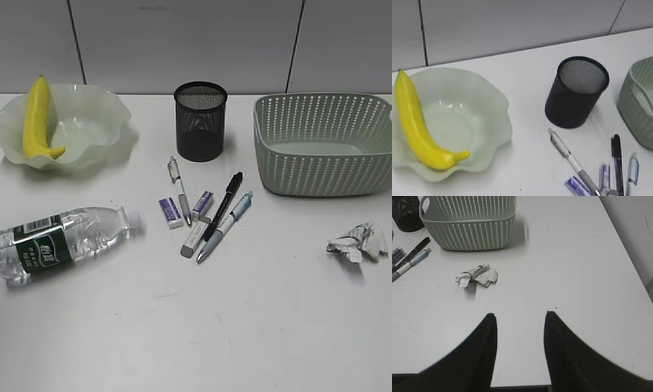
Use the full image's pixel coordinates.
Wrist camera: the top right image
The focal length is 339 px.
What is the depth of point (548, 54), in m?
0.683
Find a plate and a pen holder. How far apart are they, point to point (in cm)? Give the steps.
Plate: pixel (492, 136), depth ≈ 55.3 cm
Pen holder: pixel (577, 92), depth ≈ 51.9 cm
Difference in the image plane ≈ 14.4 cm
Depth difference = 55.3 − 51.9 = 3.4 cm
Total distance = √(difference in the image plane² + depth difference²) = √(14.4² + 3.4²) = 14.8 cm
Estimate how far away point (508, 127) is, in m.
0.538
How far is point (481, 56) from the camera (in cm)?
67.9
